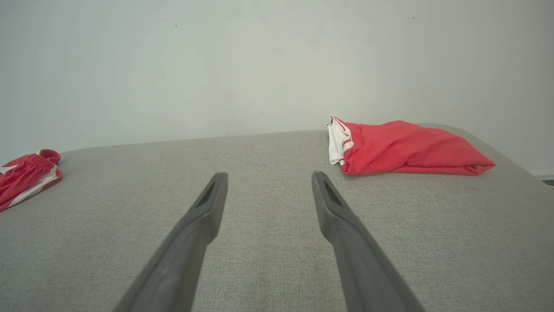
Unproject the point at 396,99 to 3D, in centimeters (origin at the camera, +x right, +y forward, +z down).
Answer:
(31.0, 54.2, -14.2)

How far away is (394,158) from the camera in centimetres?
28.5

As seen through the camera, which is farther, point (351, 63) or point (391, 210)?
point (351, 63)

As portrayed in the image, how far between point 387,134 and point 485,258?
0.624 feet

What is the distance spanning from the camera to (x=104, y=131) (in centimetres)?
65.9

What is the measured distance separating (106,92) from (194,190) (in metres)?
0.527

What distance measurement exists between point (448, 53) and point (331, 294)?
1.913 feet

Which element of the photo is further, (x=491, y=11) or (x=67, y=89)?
(x=67, y=89)

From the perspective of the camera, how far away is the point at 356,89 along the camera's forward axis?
1.771 feet

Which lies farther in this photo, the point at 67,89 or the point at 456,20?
the point at 67,89

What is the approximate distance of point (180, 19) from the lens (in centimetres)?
49.1

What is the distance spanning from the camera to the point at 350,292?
0.208 ft

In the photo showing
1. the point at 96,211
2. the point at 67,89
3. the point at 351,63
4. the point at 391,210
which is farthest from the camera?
the point at 67,89

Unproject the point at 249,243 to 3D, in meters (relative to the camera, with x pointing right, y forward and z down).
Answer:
(-0.027, 0.220, 0.093)

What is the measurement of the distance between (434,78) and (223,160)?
21.06 inches

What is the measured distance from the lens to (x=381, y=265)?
0.062 metres

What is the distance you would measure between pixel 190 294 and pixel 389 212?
23.2cm

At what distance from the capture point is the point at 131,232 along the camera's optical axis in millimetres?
247

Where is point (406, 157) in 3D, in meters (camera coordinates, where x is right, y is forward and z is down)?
(0.175, 0.283, 0.005)

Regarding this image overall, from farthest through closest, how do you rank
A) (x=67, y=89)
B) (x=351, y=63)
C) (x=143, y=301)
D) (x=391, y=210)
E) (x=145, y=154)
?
(x=67, y=89)
(x=351, y=63)
(x=145, y=154)
(x=391, y=210)
(x=143, y=301)

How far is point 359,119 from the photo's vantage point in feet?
1.902

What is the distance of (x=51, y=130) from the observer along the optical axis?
2.207 ft

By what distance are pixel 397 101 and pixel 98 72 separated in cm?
80.9
